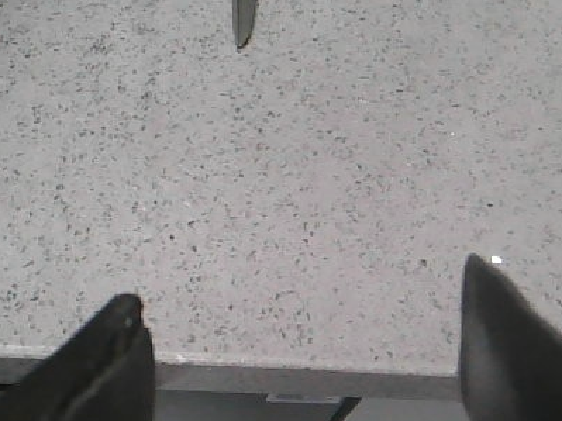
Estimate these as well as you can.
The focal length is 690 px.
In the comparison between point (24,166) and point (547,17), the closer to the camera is point (24,166).
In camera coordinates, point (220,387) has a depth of twenty-eight centimetres.
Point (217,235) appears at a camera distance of twenty-eight centimetres.
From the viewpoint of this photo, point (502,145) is thirty-two centimetres away.
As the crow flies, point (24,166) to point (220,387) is twelve centimetres.
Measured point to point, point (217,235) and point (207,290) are two centimetres apart.
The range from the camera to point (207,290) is twenty-seven centimetres.
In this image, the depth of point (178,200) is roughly twenty-nine centimetres.
